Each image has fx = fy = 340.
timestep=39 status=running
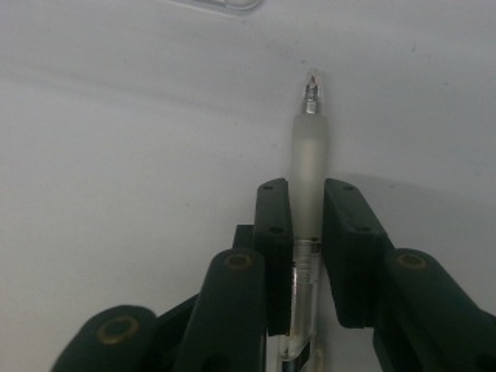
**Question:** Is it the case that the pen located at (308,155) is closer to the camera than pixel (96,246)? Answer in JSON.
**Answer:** {"value": true}

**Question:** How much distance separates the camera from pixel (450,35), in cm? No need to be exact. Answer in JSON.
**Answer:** {"value_cm": 11}

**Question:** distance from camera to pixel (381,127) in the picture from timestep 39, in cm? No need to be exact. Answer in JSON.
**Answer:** {"value_cm": 11}

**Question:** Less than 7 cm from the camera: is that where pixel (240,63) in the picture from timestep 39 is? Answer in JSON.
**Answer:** {"value": false}

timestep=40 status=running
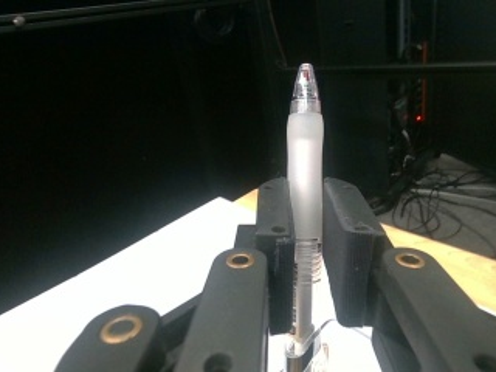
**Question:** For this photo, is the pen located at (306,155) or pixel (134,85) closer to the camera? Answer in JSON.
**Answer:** {"value": "pen located at (306,155)"}

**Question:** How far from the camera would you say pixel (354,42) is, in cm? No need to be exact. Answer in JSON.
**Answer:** {"value_cm": 134}

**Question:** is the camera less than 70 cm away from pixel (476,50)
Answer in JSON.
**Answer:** {"value": false}

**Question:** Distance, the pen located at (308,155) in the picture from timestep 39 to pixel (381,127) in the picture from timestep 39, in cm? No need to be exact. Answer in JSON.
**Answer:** {"value_cm": 3}

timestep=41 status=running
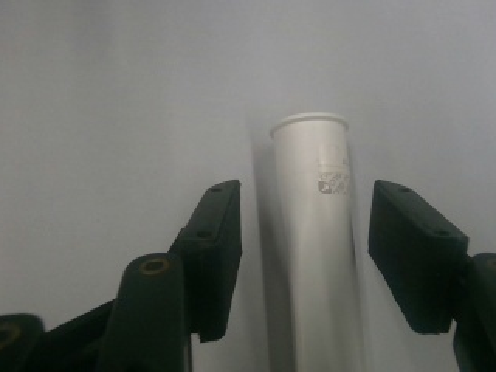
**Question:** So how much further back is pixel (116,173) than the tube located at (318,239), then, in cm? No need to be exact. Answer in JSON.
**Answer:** {"value_cm": 3}

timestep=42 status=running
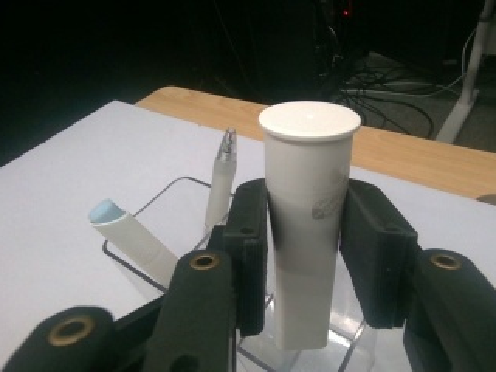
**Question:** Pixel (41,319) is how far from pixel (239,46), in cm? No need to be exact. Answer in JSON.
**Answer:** {"value_cm": 134}

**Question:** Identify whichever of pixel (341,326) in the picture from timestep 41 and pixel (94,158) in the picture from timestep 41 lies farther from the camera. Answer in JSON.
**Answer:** {"value": "pixel (94,158) in the picture from timestep 41"}

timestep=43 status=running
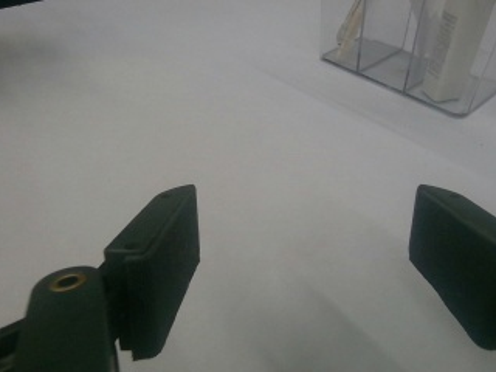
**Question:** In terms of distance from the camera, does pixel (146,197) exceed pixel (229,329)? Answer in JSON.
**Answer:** {"value": true}

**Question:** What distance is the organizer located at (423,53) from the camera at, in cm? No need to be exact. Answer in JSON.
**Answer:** {"value_cm": 20}

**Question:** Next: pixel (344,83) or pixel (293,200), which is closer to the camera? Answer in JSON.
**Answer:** {"value": "pixel (293,200)"}

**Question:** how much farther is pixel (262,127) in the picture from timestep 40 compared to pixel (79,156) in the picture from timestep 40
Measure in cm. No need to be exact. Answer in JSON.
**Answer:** {"value_cm": 46}

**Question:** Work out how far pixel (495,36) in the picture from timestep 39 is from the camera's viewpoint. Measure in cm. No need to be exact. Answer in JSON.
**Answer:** {"value_cm": 11}

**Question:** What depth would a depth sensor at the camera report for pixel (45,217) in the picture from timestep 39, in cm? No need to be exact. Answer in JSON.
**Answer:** {"value_cm": 13}

